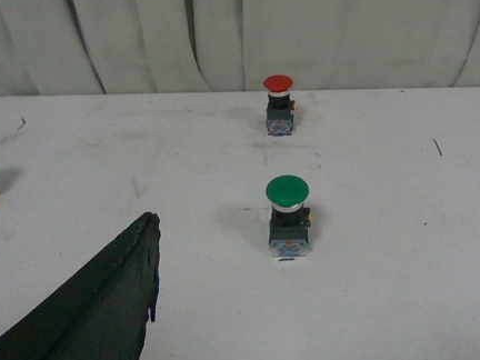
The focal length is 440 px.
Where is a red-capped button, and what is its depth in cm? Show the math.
Location: (277, 82)
Edge pixels: (263, 83), (292, 83)
Apparent size = 292 - 263 = 29 px
Physical size ≈ 3.8 cm
Distance = focal length * physical size / apparent size = 440 * 3.8 / 29 = 57.7 cm
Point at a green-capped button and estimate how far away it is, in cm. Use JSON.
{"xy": [287, 190], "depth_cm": 39.2}
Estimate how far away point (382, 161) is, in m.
0.549
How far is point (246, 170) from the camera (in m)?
0.544
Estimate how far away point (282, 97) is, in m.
0.577
